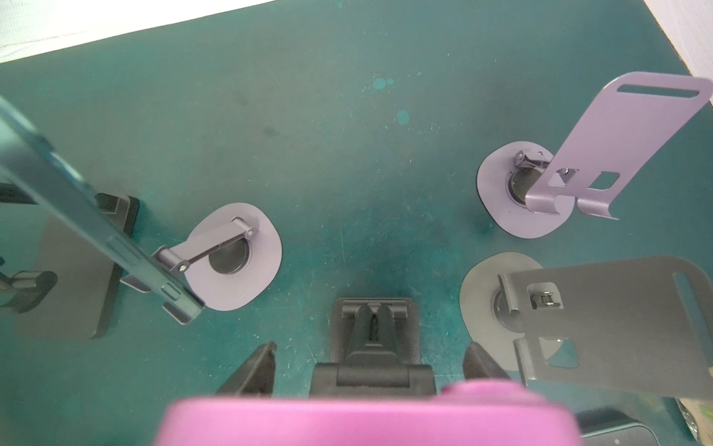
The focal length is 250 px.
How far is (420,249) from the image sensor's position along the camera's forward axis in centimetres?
21.8

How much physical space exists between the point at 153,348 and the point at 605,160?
1.153 feet

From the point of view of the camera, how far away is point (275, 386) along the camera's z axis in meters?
0.076

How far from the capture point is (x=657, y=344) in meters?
0.114

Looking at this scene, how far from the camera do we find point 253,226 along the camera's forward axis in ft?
0.713

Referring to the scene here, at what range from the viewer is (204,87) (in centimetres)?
26.2

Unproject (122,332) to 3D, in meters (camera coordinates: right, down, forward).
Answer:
(-0.205, 0.091, 0.206)

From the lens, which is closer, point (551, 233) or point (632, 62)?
point (551, 233)

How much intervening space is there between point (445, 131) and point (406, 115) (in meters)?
0.041

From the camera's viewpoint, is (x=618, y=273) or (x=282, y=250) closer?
(x=618, y=273)

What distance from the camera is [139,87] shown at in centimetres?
26.3

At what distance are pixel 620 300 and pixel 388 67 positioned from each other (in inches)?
10.02

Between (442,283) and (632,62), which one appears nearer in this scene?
(442,283)

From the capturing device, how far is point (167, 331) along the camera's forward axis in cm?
20.6

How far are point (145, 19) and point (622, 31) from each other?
534 mm

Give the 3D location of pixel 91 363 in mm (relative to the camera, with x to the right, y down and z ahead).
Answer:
(-224, 112, 201)

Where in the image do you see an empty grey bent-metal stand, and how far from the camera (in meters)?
[602,320], 0.128 meters

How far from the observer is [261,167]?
23.9cm
